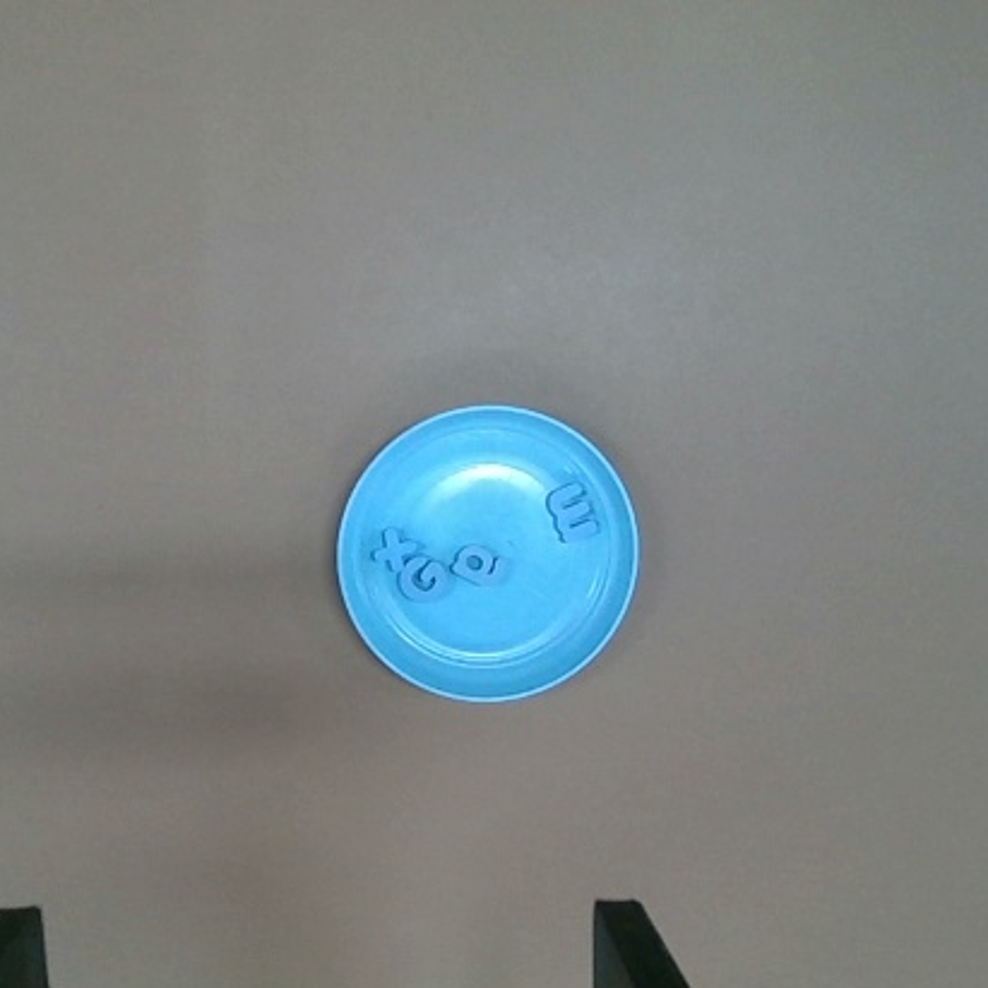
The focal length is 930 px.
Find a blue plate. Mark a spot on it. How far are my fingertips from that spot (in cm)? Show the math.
Where the fingertips would meet: pixel (319, 919), depth ≈ 16.4 cm
Blue plate: pixel (489, 522), depth ≈ 62.7 cm
Forward = object depth − fingertip depth = 62.7 − 16.4 = 46.3 cm
Right of the fingertips ≈ 8.4 cm
Down from the fingertips ≈ -9.9 cm
Distance = √(forward² + right² + down²) = √(46.3² + 8.4² + (-9.9)²) = 48.1 cm
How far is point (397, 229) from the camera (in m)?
0.60
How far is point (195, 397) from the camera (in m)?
0.62
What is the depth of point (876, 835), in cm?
66.9
